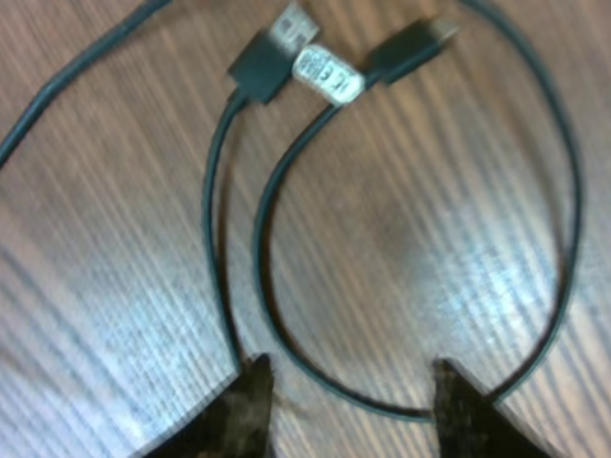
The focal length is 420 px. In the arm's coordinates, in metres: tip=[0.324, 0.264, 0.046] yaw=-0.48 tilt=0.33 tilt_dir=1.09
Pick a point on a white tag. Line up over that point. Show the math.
White tag: pixel (323, 70)
Where the gripper would land: (354, 305)
Error right in the image ≈ -0.011 m
Error up in the image ≈ 0.078 m
Image right, in the arm's axes = (cos(yaw), sin(yaw)) = (cos(-0.48), sin(-0.48)) = (0.887, -0.462)
Image up, in the arm's axes = (-sin(yaw), cos(yaw)) = (0.462, 0.887)
Move = error right × image right + error up × image up = -0.011 × (0.887, -0.462) + 0.078 × (0.462, 0.887) = (0.026, 0.074) m
New position = tip + move = (0.324, 0.264) + (0.026, 0.074) = (0.350, 0.338) m
Length of the move = √(0.026² + 0.074²) = 0.078 m
Lined up to begin with (within 0.02 m)? 0.078 ≥ 0.02, so no
